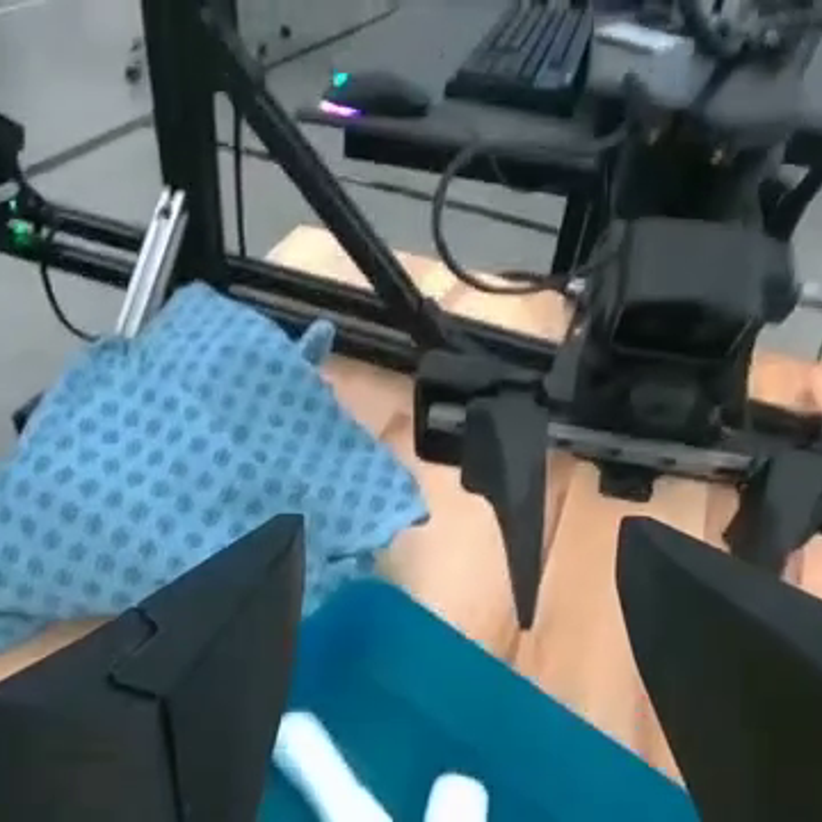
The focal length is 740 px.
* **measured depth of the light-blue patterned cloth @ x=190, y=437:** 38.6 cm
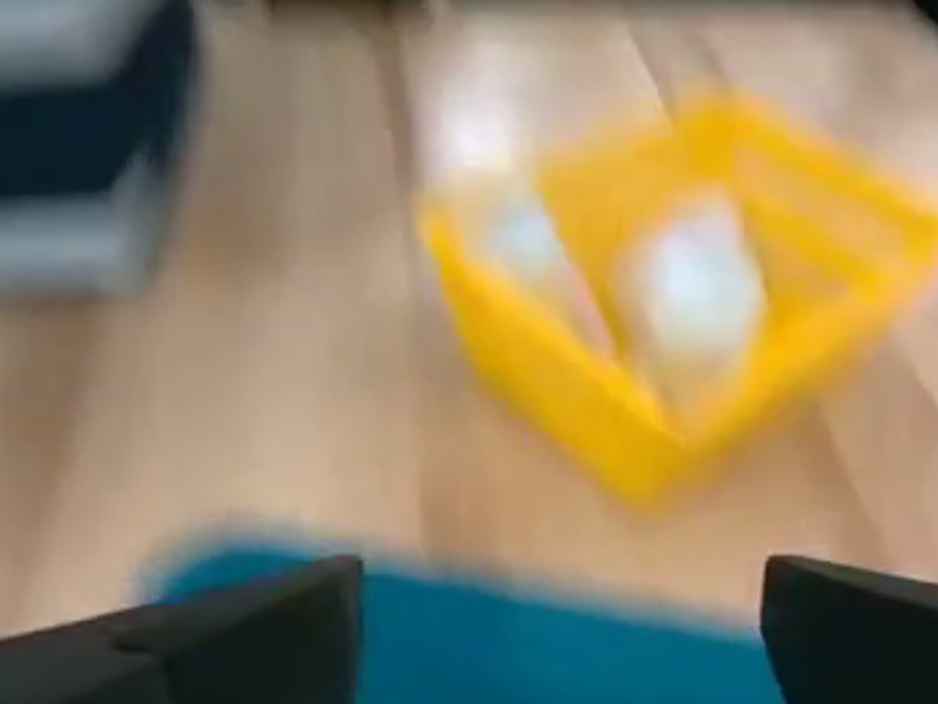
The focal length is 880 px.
* **measured depth of the yellow basket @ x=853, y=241:** 31.0 cm
